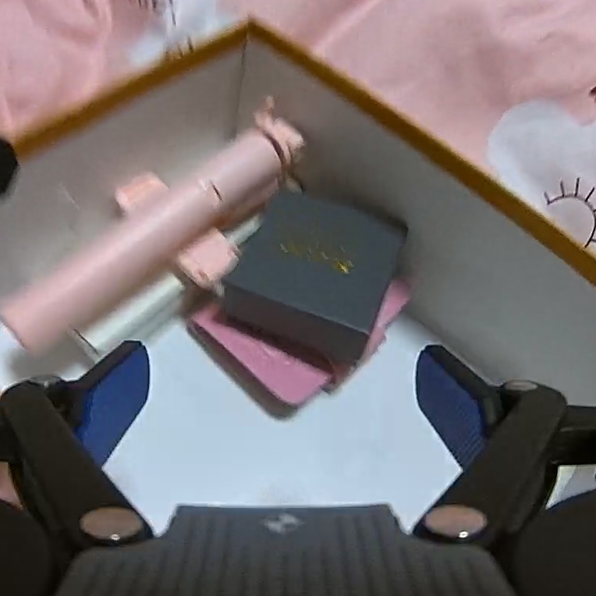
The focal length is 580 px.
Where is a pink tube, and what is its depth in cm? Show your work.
Position in the image: (145, 241)
Edge pixels: (137, 210), (173, 259)
Span in the image = sqrt((173 - 137)^2 + (259 - 210)^2) = 61 px
True span: about 2.9 cm
Distance = focal length * true span / span in the image = 580 * 2.9 / 61 = 27.6 cm
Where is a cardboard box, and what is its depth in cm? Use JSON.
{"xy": [505, 290], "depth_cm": 27.4}
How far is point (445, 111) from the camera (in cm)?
38.3
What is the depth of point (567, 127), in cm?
36.7
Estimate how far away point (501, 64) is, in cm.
37.6
